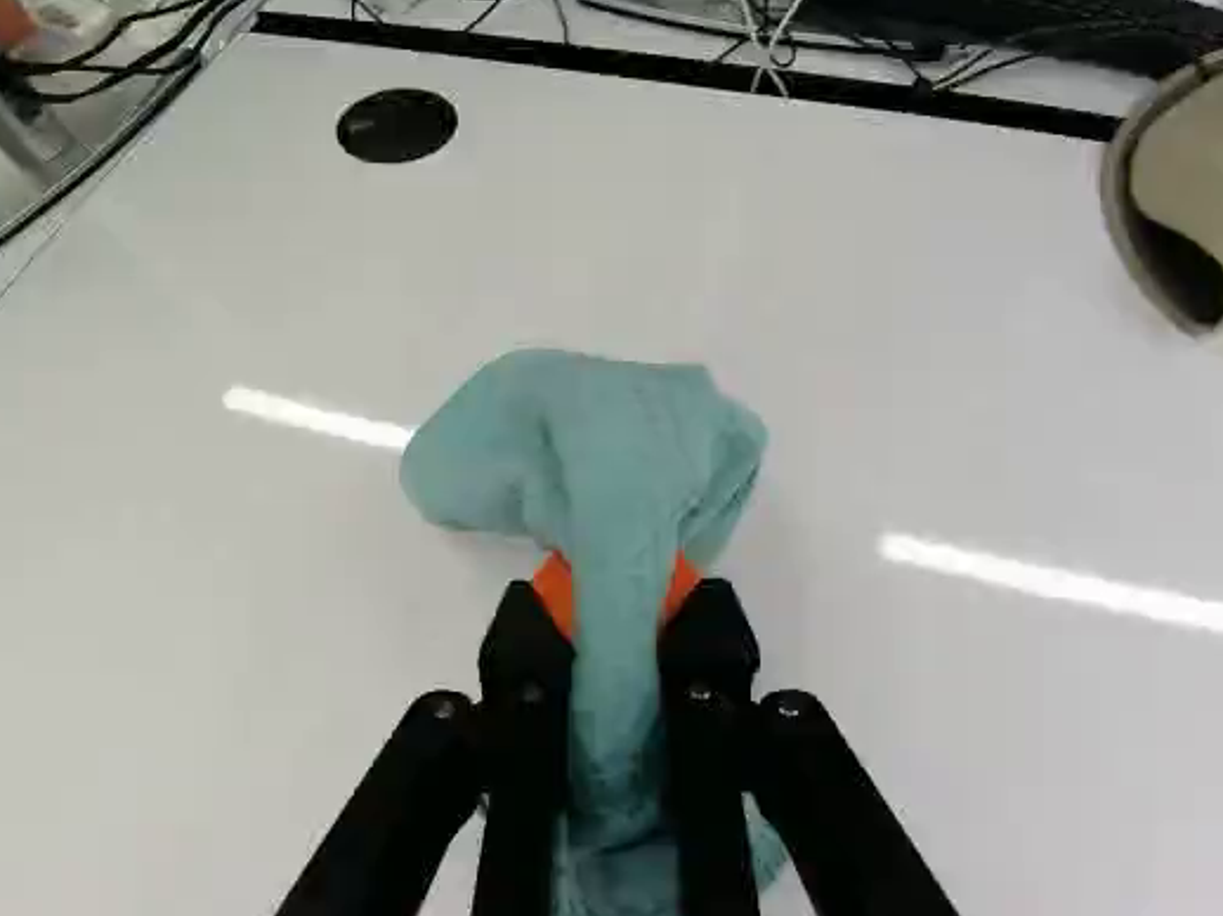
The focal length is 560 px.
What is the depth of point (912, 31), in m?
0.44
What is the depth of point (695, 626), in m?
0.13
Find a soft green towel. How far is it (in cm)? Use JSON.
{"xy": [624, 463], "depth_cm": 14.1}
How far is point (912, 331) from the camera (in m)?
0.34
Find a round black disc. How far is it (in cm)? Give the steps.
Pixel: (397, 126)
Edge pixels: (338, 126), (456, 126)
Span in pixels = 456 - 338 = 118 px
Real span ≈ 8.9 cm
Distance from the camera = focal length · real span / span in pixels = 560 · 8.9 / 118 = 42.2 cm
